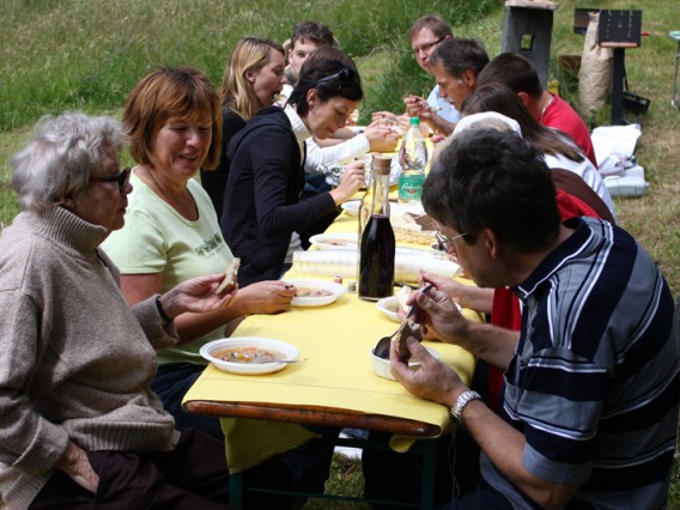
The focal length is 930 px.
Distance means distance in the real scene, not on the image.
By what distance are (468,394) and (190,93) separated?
1.55 metres

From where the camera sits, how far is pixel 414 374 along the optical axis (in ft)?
7.31

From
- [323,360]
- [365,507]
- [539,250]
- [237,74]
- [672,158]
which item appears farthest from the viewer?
[672,158]

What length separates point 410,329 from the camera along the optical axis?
230 centimetres

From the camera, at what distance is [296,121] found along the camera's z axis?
4.16m

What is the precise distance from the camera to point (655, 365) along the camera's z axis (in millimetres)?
1966

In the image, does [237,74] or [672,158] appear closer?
[237,74]

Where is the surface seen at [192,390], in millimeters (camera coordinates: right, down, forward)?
(-360, 331, 2265)

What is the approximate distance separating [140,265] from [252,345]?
1.85ft

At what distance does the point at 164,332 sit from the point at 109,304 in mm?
460

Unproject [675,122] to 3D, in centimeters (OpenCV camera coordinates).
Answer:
(355, -140, 986)

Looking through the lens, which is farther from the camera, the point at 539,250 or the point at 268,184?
the point at 268,184

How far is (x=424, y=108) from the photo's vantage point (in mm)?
5946

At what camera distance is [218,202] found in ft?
15.9

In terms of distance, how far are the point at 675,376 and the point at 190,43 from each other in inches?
439

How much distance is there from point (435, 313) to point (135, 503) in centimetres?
94

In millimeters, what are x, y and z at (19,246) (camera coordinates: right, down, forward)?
(-759, -21, 2199)

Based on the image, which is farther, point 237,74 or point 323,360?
point 237,74

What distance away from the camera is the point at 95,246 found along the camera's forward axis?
2368mm

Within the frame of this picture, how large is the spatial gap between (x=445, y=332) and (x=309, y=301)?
0.51 m

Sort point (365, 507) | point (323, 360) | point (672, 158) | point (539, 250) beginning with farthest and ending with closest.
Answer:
point (672, 158) → point (365, 507) → point (323, 360) → point (539, 250)

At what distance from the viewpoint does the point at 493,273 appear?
2075 millimetres

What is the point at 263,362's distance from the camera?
7.83 ft
